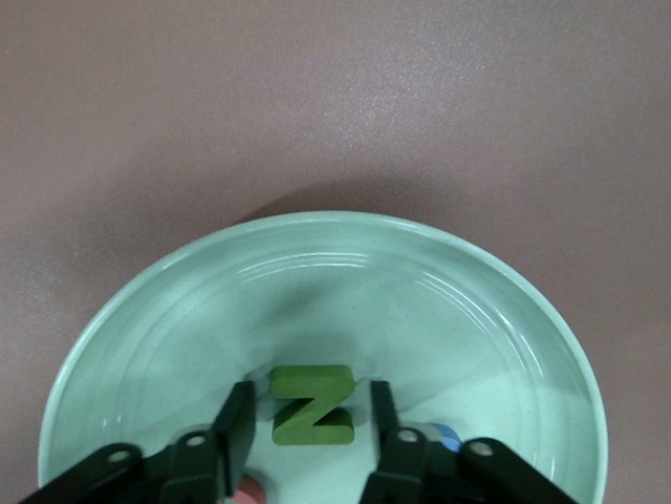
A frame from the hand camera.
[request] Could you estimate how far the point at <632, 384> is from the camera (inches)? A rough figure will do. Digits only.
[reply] 7
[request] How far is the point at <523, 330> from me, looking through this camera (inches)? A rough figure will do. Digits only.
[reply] 6
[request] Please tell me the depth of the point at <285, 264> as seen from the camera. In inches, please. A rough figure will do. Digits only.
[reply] 6
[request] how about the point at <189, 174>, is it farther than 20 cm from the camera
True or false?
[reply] False.
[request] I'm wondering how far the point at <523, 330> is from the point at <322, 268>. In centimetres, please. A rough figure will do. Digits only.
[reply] 8
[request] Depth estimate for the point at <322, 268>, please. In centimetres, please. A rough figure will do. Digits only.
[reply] 15
